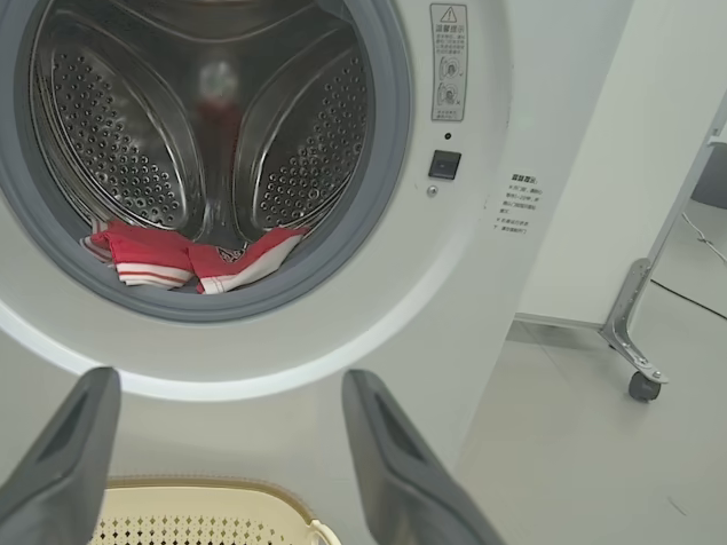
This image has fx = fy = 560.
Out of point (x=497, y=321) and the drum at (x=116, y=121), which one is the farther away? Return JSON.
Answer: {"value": "drum at (x=116, y=121)"}
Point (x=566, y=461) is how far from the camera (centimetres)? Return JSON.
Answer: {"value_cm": 95.1}
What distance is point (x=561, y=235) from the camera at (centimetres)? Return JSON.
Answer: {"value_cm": 119.7}
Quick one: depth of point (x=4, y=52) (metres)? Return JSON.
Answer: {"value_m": 0.378}
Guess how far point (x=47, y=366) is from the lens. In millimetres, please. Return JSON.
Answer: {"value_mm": 455}
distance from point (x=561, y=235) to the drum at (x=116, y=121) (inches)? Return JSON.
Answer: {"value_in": 34.1}
